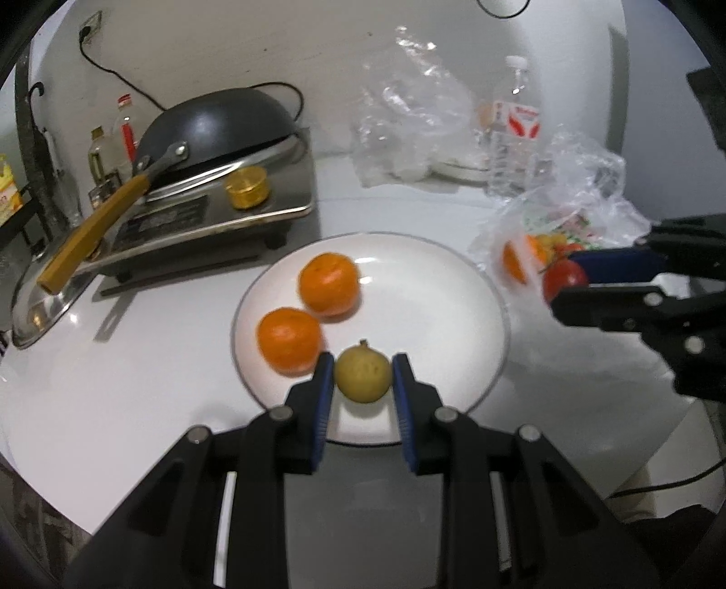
Operator: From the gold cap at <245, 186>, in which camera directions and by how much does the upturned black wok at <218, 123> lie? Left/right, up/down, forward/back please. Answer in m. No need to be exact.
Robot: Left 0.10 m, up 0.14 m, forward 0.08 m
Operator: in the image, relative to the induction cooker, is the red tomato at <562, 278> left or right?
Robot: Right
Operator: The gripper's maximum opening is 0.01 m. Is the small yellow-green fruit at <363, 372> narrow enough to go between the fingers?
Robot: No
Operator: Does the induction cooker have to move farther from or closer to the camera to get to the small yellow-green fruit at <363, 372>?
Robot: Closer
